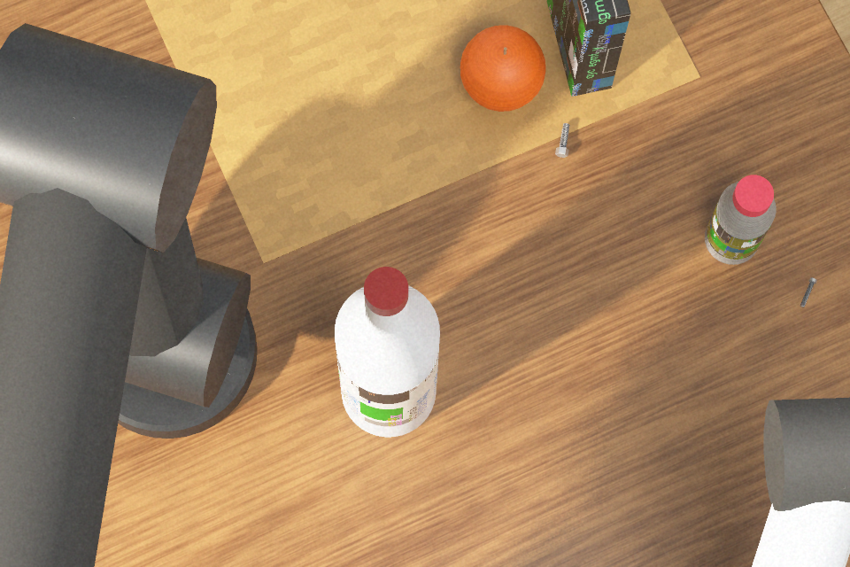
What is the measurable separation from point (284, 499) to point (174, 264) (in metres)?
0.332

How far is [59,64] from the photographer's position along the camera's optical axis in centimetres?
123.4

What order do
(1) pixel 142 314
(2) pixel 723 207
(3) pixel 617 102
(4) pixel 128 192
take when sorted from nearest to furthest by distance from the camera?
(4) pixel 128 192 → (1) pixel 142 314 → (2) pixel 723 207 → (3) pixel 617 102

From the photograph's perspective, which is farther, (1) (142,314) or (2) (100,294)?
(1) (142,314)

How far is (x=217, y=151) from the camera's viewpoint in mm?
1773

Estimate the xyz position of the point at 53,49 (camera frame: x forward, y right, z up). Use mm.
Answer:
(1241, -216, 136)

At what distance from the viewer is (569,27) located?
5.649 feet

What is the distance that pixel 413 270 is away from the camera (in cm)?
174.7

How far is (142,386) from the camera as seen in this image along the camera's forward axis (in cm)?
160.1

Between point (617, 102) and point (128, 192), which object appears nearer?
point (128, 192)

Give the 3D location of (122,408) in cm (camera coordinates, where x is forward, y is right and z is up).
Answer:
(167.7, -23.7, -9.8)

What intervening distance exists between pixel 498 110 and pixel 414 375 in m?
0.314

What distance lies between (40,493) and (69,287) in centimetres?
12.0

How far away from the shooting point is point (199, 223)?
1756mm

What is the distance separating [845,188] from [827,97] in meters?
0.080

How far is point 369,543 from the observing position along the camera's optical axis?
168.5 centimetres

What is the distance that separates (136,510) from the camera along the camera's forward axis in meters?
1.690

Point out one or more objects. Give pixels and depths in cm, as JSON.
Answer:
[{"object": "bottle", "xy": [388, 354], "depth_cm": 150.4}]
